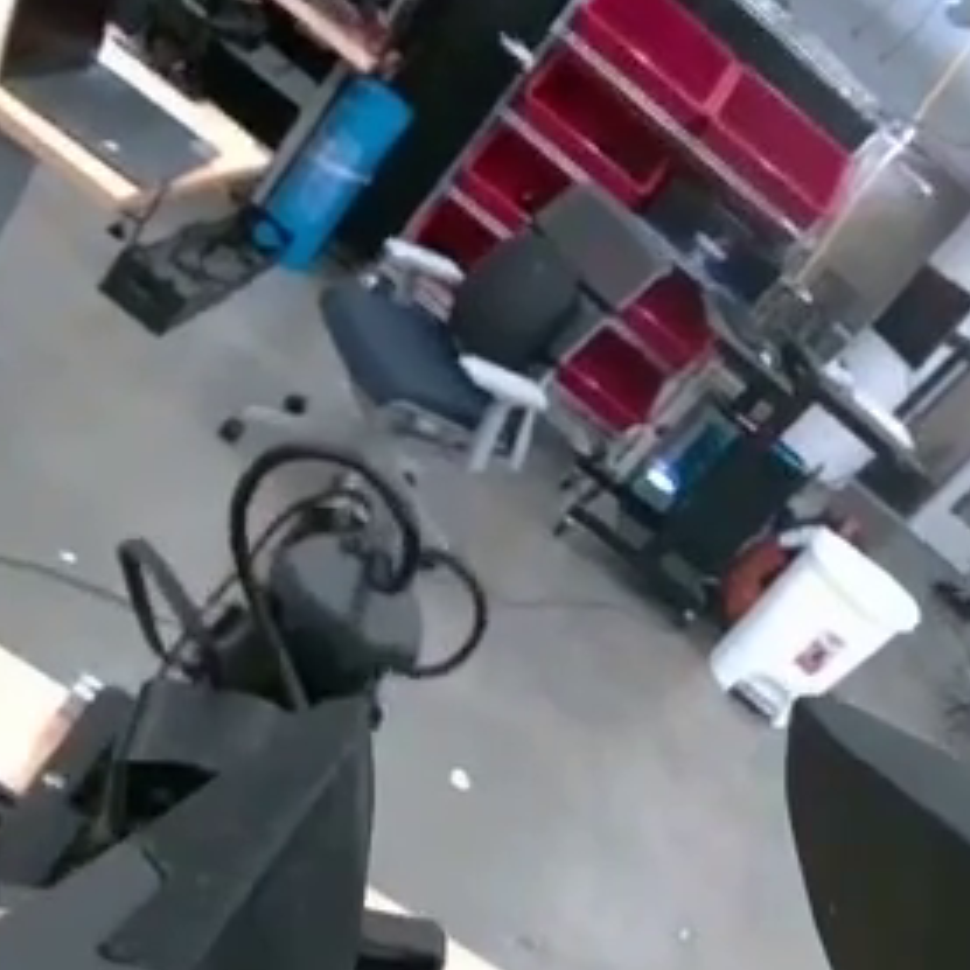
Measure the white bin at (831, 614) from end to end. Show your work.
True size ≈ 62.6 cm
Edges: (754, 706), (876, 566)
Size in the image = √((876 - 754)² + (706 - 566)²) = 186 px
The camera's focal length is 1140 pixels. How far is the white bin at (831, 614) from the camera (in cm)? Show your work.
Distance = focal length × true size / size in the image = 1140 × 62.6 / 186 = 383.7 cm
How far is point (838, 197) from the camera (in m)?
3.974
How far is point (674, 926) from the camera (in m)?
2.641
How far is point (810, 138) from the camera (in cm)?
391.6
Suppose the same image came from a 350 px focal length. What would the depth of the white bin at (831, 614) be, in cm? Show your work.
Distance = focal length × true size / size in the image = 350 × 62.6 / 186 = 117.8 cm
